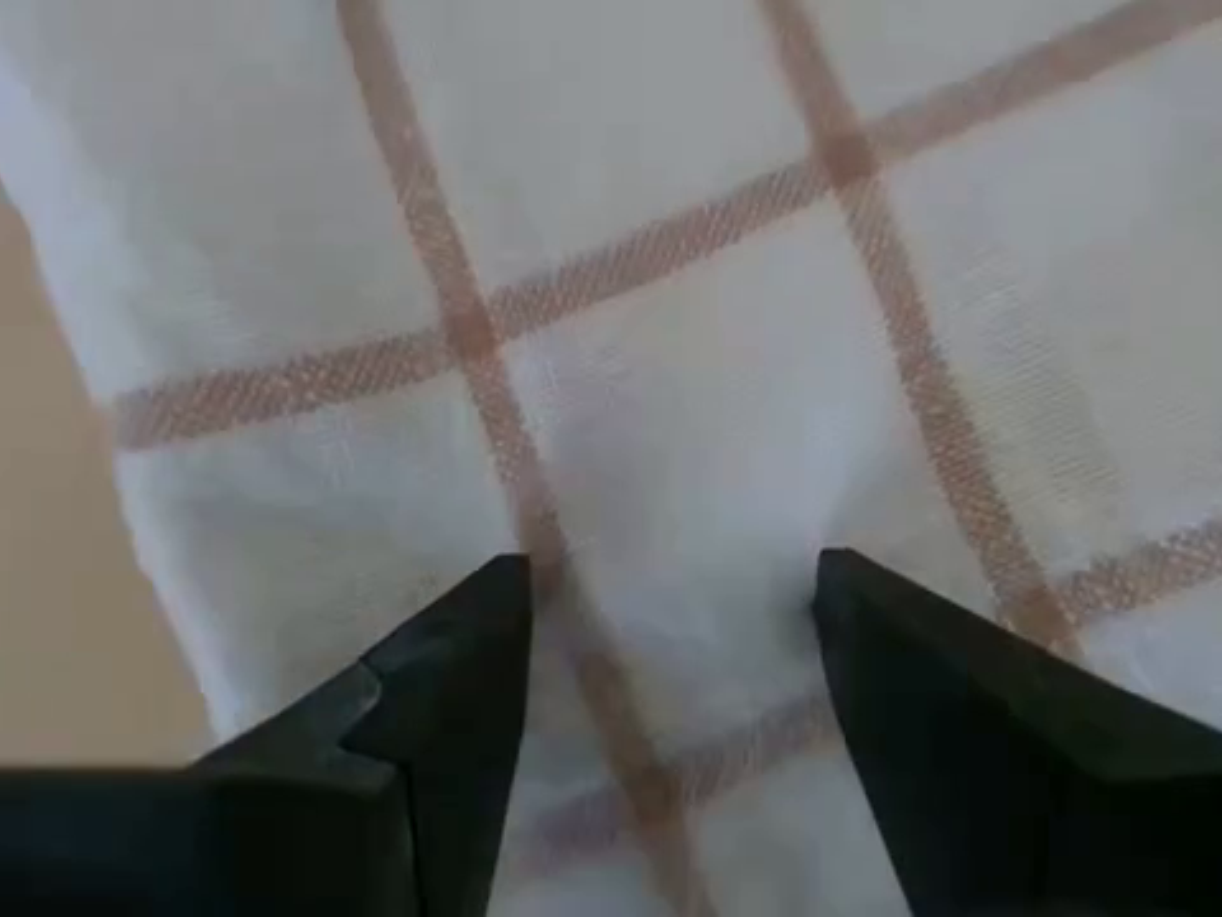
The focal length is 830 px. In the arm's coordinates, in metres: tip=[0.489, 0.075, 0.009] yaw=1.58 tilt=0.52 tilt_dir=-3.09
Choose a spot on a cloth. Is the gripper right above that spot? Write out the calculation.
Cloth: pixel (660, 291)
Going straight down, the gripper lands at: (679, 601)
Gap right in the picture ≈ -0.002 m
Gap up in the picture ≈ 0.042 m
Picture right, in the arm's axes = (cos(yaw), sin(yaw)) = (cos(1.58), sin(1.58)) = (-0.009, 1.000)
Picture up, in the arm's axes = (-sin(yaw), cos(yaw)) = (-1.000, -0.009)
Move = gap right × picture right + gap up × picture up = -0.002 × (-0.009, 1.000) + 0.042 × (-1.000, -0.009) = (-0.042, -0.002) m
Target = tip + move = (0.489, 0.075) + (-0.042, -0.002) = (0.447, 0.073) m
Distance to move = √((-0.042)² + (-0.002)²) = 0.042 m
Lined up (within 0.02 m)? 0.042 ≥ 0.02, so no
